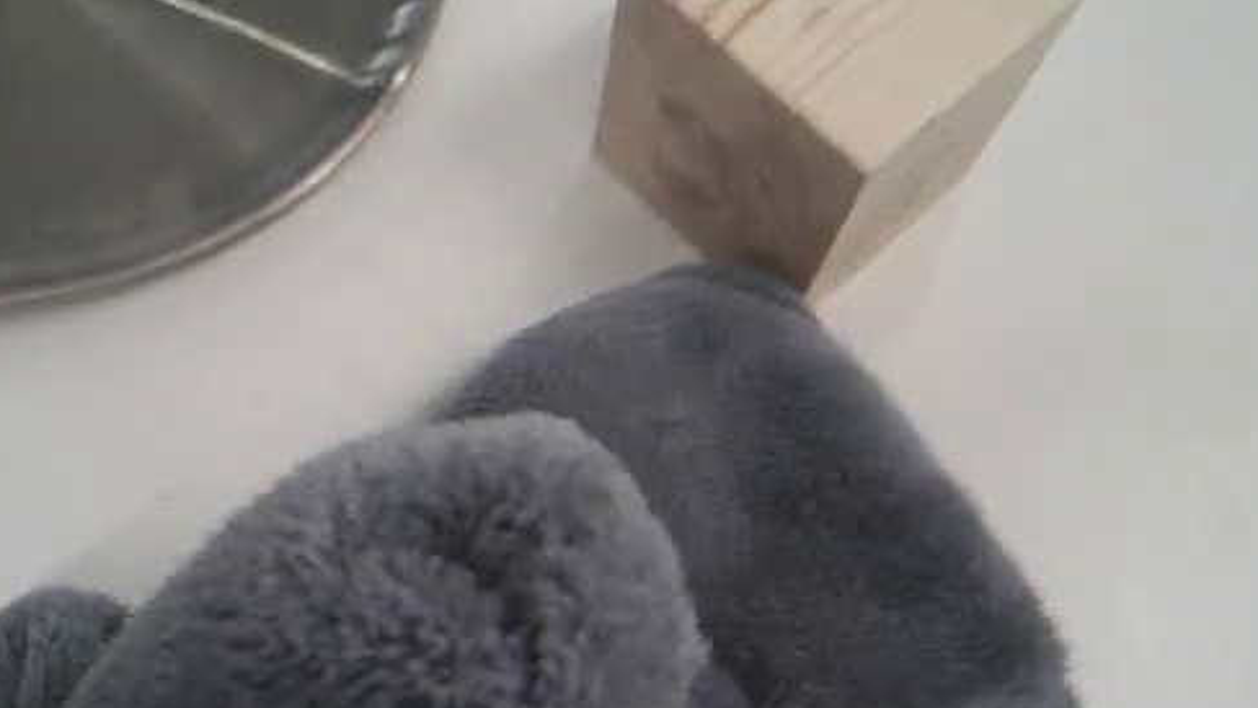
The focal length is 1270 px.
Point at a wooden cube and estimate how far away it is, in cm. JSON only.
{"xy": [796, 99], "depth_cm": 29.2}
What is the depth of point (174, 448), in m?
0.335
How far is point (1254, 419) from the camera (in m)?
0.359
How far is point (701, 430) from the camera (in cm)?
31.3
